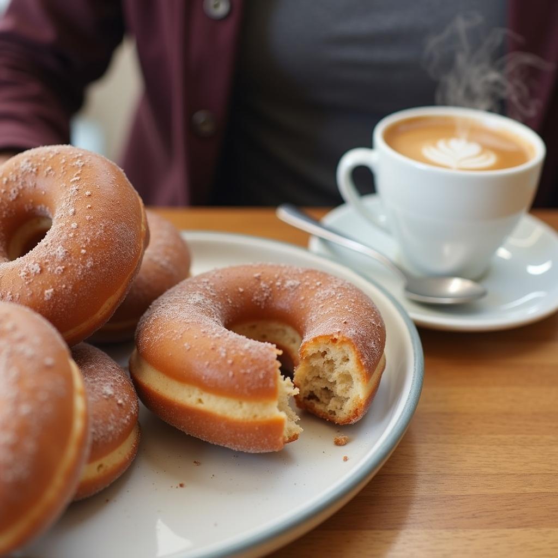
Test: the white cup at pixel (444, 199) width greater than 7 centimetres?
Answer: yes
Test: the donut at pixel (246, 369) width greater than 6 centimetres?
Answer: yes
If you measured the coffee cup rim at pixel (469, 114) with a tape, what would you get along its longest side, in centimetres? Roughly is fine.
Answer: 9 centimetres.
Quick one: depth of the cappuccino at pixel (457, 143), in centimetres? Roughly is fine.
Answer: Depth: 52 centimetres.
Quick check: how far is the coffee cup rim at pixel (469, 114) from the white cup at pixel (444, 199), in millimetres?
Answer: Approximately 79 millimetres.
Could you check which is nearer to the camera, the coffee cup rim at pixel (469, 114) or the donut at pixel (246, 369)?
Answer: It's the donut.
